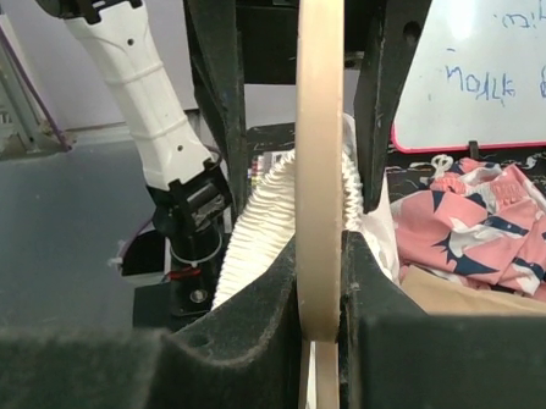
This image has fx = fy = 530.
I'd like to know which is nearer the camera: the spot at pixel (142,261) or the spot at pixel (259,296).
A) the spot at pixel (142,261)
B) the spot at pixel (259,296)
B)
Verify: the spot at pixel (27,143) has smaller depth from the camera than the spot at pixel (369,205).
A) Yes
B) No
B)
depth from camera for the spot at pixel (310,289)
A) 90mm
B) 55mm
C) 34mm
A)
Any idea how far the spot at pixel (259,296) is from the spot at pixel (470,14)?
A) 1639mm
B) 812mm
B)
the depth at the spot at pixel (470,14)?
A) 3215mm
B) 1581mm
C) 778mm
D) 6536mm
C)
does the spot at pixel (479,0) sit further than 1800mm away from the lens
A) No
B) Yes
A)
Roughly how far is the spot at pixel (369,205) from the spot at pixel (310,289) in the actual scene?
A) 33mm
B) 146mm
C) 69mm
B)
